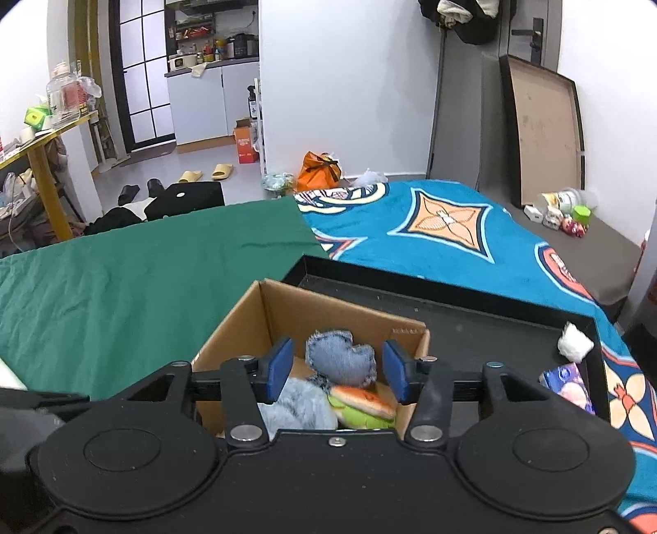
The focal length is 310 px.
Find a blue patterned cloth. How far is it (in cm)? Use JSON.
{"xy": [444, 230], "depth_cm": 51.2}
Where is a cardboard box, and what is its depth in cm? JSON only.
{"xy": [242, 316], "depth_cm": 24.5}
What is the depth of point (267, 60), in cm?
121.1
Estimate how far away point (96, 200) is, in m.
1.39
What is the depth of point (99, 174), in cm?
216.2
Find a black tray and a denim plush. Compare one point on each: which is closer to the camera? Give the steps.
Black tray: pixel (493, 325), depth ≈ 33.7 cm
Denim plush: pixel (341, 360), depth ≈ 25.1 cm
Depths: 25.1 < 33.7
Answer: denim plush
